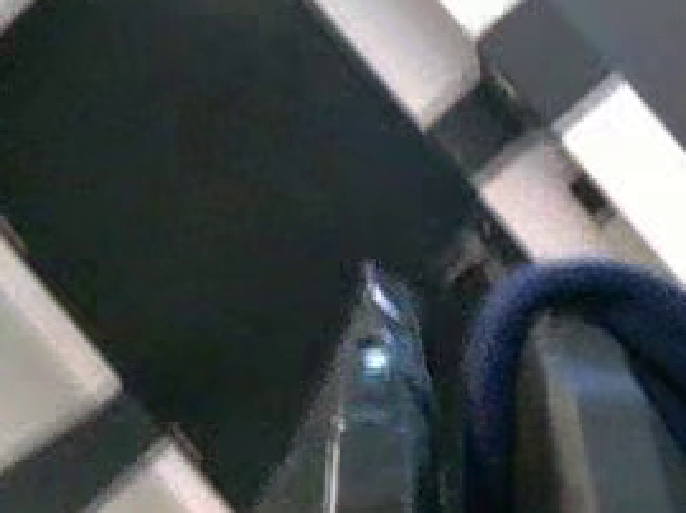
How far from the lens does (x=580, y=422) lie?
0.09m

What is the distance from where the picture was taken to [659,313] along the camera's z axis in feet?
0.31

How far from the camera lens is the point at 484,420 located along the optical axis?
94 mm

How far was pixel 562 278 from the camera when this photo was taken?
0.353ft

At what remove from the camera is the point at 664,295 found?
95 mm

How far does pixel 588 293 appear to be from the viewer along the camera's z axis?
0.329 feet

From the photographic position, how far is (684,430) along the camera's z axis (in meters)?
0.09
